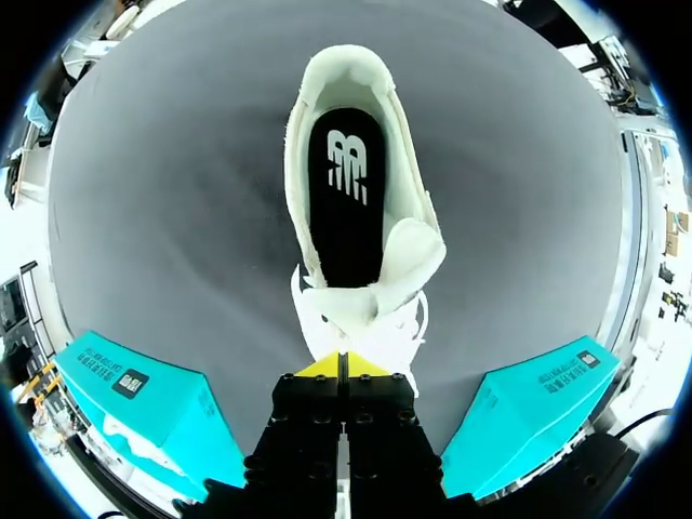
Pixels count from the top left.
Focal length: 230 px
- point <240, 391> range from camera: 10.2 inches
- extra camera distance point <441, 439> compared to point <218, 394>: 1.9 inches
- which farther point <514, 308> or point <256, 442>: Point <256, 442>
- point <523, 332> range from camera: 10.1 inches
